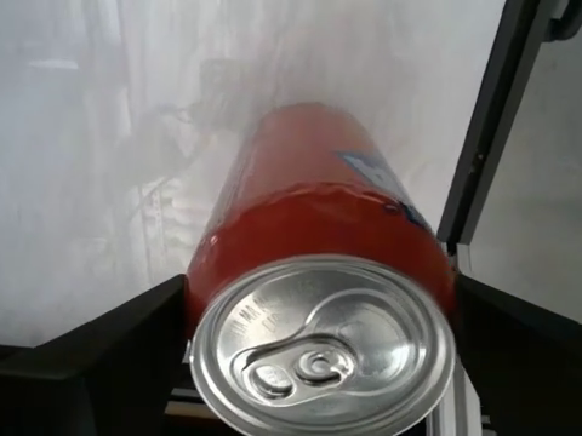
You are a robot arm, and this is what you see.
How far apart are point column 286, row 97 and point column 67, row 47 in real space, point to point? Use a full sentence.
A string stretched from point column 286, row 97 to point column 67, row 47 would measure 10.0 centimetres.

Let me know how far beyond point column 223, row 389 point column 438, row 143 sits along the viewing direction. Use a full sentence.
The additional distance from the camera to point column 438, row 143, beyond point column 223, row 389, is 10.4 centimetres.

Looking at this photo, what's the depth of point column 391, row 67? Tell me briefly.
The depth of point column 391, row 67 is 17.8 centimetres.

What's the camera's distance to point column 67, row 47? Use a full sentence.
Seen from the camera, point column 67, row 47 lies at a depth of 17.1 centimetres.

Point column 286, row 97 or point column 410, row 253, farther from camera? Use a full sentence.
In terms of distance to the camera, between point column 286, row 97 and point column 410, row 253 the larger belongs to point column 286, row 97.

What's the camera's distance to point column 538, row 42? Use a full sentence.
In camera coordinates, point column 538, row 42 has a depth of 17.4 centimetres.

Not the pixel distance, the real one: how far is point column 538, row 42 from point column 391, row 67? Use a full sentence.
The Euclidean distance from point column 538, row 42 to point column 391, row 67 measures 6.4 centimetres.

